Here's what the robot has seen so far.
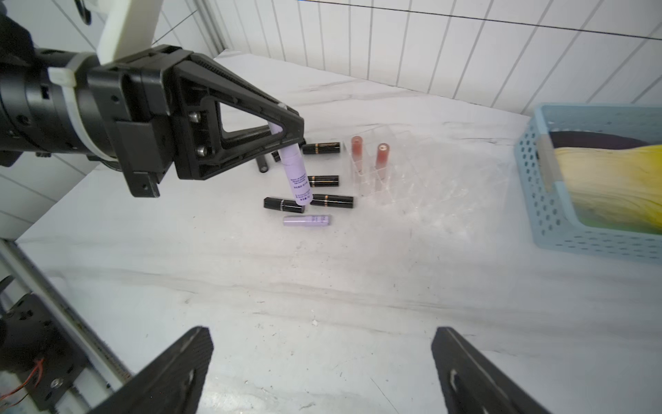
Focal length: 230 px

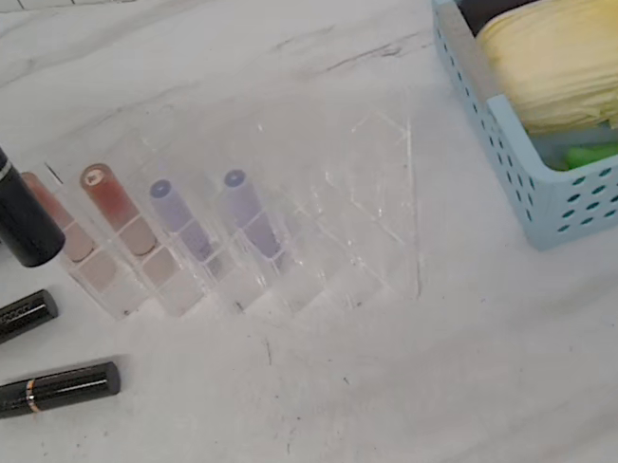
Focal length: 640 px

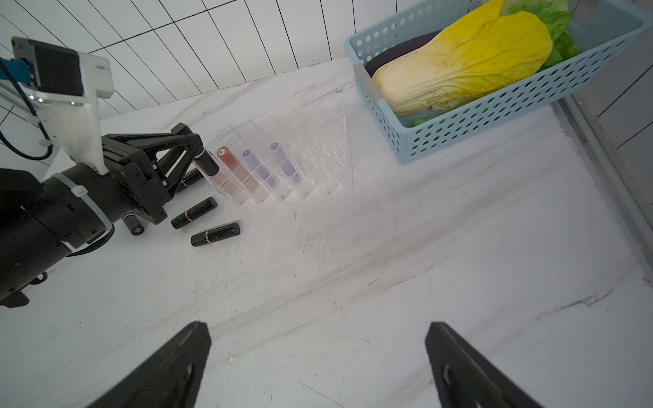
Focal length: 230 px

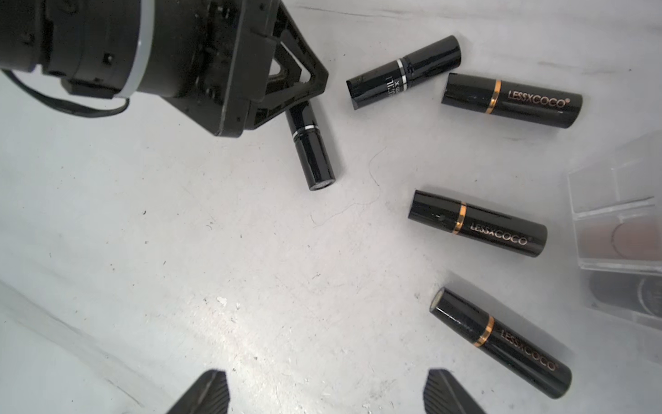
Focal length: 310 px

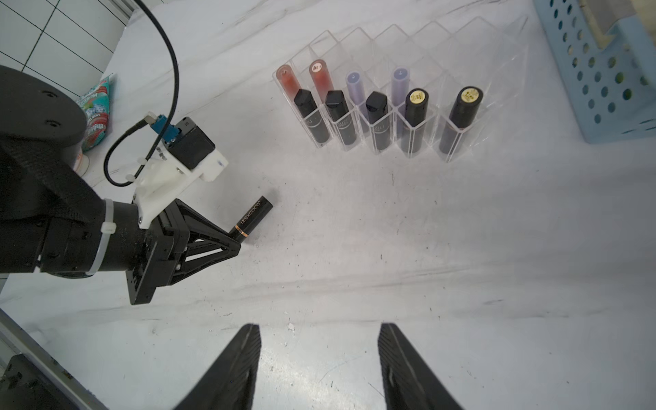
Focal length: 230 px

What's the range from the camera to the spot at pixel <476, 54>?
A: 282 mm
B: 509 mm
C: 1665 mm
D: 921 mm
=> A
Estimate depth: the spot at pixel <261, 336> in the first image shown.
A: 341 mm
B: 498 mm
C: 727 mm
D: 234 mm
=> A
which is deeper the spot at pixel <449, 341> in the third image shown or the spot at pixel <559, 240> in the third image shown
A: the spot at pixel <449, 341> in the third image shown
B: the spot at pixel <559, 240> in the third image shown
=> B
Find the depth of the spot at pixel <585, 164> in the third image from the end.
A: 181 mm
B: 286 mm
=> B
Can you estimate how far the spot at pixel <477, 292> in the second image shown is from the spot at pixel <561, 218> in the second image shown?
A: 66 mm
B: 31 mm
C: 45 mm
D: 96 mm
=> A
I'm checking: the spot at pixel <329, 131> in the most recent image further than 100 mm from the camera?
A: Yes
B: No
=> A
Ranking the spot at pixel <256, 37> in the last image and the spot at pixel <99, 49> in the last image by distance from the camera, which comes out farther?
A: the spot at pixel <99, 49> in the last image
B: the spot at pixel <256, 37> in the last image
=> A
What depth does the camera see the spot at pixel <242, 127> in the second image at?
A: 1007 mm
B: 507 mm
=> B
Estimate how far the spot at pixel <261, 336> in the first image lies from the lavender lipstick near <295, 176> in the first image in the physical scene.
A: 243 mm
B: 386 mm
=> A
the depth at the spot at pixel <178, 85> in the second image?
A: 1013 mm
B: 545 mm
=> B
